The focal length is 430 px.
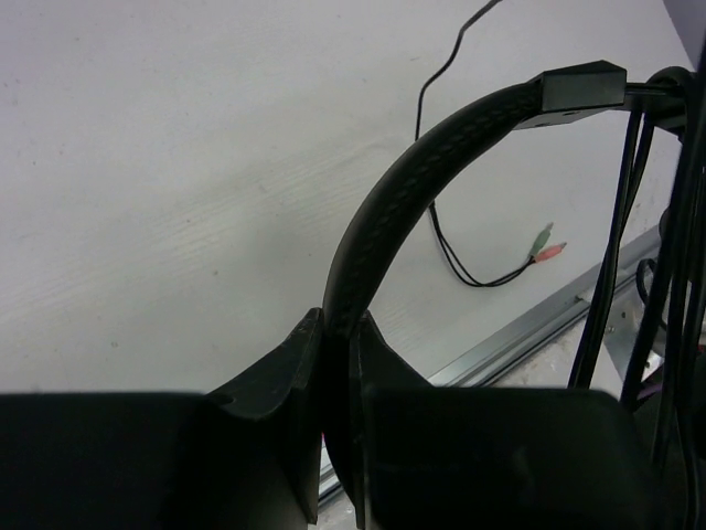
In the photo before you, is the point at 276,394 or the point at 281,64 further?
the point at 281,64

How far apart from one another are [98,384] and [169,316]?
65mm

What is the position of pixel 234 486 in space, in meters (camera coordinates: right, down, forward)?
(-0.014, 0.024, 0.049)

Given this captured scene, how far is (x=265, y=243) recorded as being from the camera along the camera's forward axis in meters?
0.35

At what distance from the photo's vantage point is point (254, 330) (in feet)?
1.11

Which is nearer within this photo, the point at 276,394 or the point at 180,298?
the point at 276,394

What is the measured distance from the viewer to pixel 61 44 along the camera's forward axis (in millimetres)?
319

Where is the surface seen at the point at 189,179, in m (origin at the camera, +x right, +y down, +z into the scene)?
(-0.131, -0.072, 0.337)

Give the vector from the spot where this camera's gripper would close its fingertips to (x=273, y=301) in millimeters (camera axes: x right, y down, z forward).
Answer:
(-61, 9, 197)

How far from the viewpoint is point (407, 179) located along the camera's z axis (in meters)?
0.11

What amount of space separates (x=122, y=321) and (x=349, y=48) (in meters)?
0.30

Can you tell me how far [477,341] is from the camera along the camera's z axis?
0.40m

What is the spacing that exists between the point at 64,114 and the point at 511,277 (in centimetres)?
40.3

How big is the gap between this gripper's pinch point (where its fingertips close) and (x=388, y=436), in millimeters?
114

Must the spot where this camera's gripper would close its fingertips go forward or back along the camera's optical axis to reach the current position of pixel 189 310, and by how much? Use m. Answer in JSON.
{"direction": "forward", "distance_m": 0.176}

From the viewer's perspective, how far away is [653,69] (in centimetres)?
53.2

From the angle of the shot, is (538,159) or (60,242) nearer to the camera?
(60,242)

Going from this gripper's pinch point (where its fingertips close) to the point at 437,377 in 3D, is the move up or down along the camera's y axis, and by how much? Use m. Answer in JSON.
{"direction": "down", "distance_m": 0.078}

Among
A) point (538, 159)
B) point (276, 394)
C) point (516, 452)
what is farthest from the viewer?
point (538, 159)

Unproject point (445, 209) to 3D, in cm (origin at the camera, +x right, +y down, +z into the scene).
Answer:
(8.4, -5.8, 40.9)

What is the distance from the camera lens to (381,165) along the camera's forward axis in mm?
393

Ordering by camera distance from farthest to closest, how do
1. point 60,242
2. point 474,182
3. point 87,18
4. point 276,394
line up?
point 474,182
point 87,18
point 60,242
point 276,394

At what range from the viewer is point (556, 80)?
0.11 m

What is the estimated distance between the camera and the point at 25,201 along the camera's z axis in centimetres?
29.9

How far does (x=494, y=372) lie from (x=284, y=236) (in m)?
0.23

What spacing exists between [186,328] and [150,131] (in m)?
0.15

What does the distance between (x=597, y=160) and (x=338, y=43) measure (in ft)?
1.02
